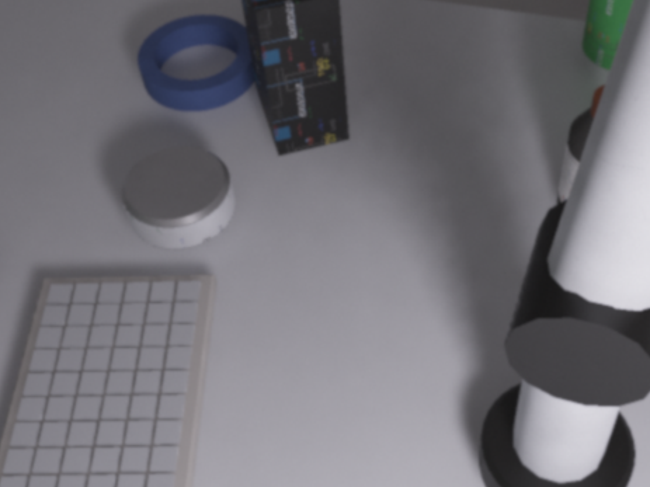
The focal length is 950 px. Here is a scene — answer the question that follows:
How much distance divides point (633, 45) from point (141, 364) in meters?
0.432

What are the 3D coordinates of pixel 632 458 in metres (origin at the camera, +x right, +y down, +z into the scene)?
(0.186, 0.130, 0.570)

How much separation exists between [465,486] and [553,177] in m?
0.279

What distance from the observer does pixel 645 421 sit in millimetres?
621

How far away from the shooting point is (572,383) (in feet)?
1.498

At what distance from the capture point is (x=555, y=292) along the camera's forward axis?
0.432m

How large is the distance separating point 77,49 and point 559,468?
0.602m

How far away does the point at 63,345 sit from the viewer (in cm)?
67.2

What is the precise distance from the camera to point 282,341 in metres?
0.681

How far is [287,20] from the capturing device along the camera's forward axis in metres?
0.694

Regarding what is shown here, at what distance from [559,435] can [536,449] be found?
0.096 feet

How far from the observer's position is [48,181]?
798 millimetres

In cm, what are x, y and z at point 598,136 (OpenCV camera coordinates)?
(10.7, -4.2, 36.7)

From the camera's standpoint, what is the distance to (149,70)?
84.1 centimetres

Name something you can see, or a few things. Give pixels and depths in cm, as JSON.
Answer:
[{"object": "box", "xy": [294, 39], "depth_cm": 70.9}]
